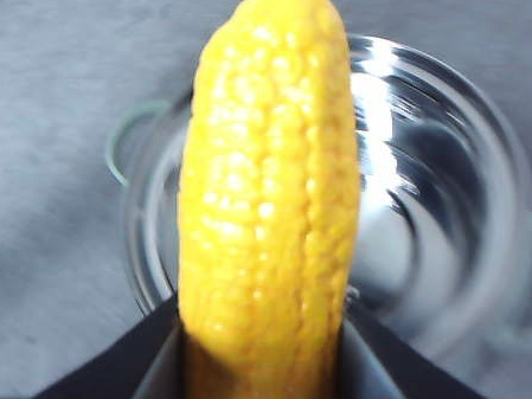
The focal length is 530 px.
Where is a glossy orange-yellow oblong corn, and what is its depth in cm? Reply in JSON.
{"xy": [268, 192], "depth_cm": 9.5}
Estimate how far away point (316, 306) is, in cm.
10.2
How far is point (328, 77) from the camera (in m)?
0.098
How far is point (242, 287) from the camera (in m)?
0.098
